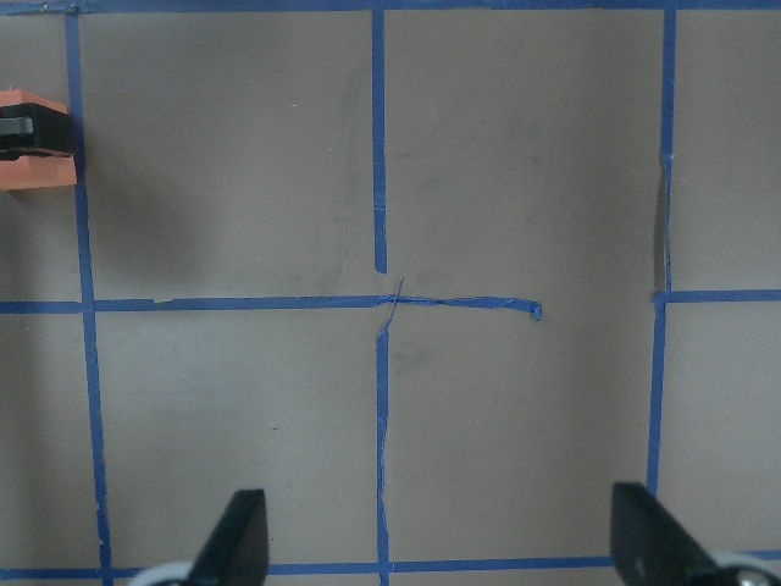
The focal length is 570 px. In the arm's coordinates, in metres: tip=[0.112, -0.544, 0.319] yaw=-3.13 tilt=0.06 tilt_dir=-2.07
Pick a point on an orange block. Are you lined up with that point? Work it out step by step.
Orange block: at (28, 171)
Going straight down, the gripper lands at: (399, 344)
Error right in the image ≈ -0.270 m
Error up in the image ≈ 0.142 m
Image right, in the arm's axes = (cos(yaw), sin(yaw)) = (cos(-3.13), sin(-3.13)) = (-1.000, -0.012)
Image up, in the arm's axes = (-sin(yaw), cos(yaw)) = (0.012, -1.000)
Move = error right × image right + error up × image up = -0.270 × (-1.000, -0.012) + 0.142 × (0.012, -1.000) = (0.272, -0.139) m
Target = tip + move = (0.112, -0.544) + (0.272, -0.139) = (0.384, -0.683) m
Length of the move = √(0.272² + (-0.139)²) = 0.305 m
Lined up (within 0.02 m)? 0.305 ≥ 0.02, so no
